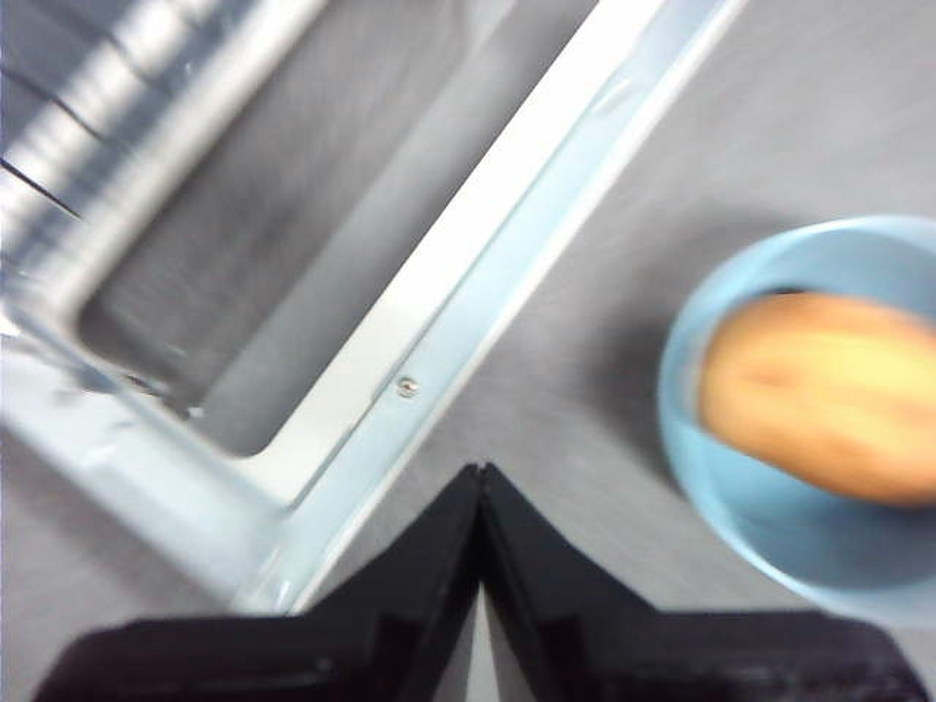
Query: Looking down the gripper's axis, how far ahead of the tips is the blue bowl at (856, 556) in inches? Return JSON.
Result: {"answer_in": 2.9}
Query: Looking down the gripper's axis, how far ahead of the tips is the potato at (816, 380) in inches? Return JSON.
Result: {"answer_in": 3.5}
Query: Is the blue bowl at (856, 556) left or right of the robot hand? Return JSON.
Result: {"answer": "right"}
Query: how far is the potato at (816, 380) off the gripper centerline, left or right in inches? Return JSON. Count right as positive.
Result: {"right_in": 4.1}
